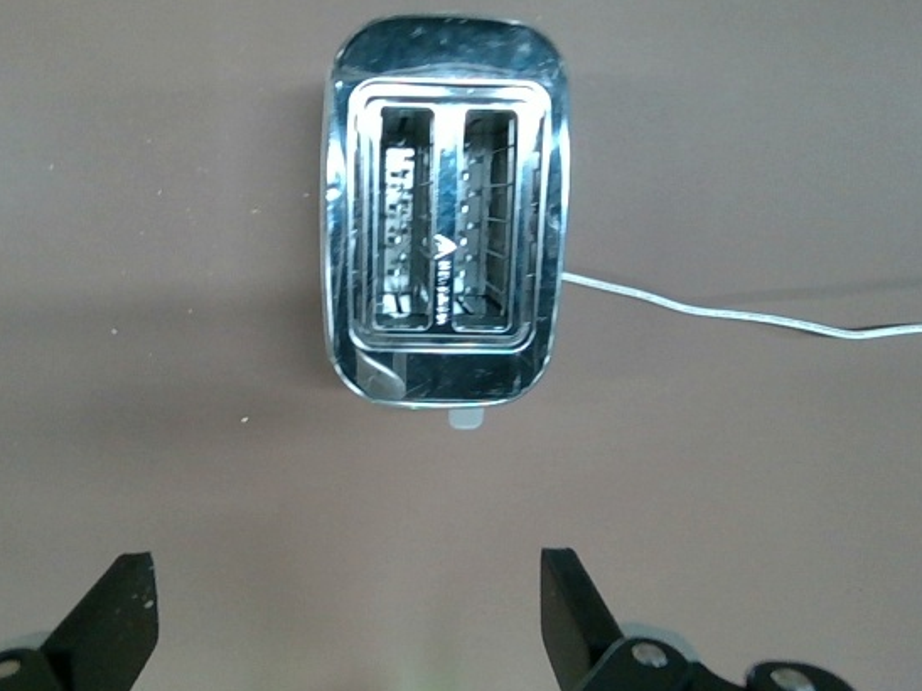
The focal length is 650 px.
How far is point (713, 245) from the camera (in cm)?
59.6
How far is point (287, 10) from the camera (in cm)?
55.1
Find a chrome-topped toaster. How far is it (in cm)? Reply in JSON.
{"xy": [447, 213], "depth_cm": 40.9}
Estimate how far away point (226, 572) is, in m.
0.649
